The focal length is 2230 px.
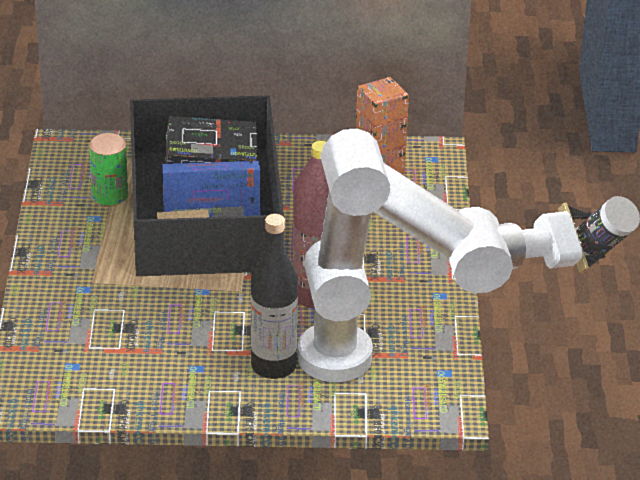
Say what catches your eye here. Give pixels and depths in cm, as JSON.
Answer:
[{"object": "bottle", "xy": [608, 225], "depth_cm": 358.2}]

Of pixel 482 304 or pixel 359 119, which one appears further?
pixel 482 304

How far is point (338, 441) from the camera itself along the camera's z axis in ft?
11.793

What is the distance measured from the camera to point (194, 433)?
141.19 inches

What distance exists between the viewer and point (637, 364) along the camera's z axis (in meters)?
4.827

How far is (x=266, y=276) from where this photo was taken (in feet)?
11.742

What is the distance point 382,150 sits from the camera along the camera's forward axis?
4.046 m

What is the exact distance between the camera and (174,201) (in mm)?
4008

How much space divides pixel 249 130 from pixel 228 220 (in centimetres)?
27.5

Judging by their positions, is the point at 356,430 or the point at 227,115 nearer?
the point at 356,430

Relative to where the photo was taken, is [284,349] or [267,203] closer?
[284,349]

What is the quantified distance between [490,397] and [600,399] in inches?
9.21

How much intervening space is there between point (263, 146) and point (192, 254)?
40.4 centimetres

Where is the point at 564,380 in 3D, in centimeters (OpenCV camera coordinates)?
(52.5, 30.2, 478.0)

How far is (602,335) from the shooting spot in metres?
4.904

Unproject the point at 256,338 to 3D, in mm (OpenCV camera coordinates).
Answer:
(-104, 162, 3659)

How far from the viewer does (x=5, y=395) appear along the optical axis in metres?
3.649

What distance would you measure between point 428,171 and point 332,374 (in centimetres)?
63.9
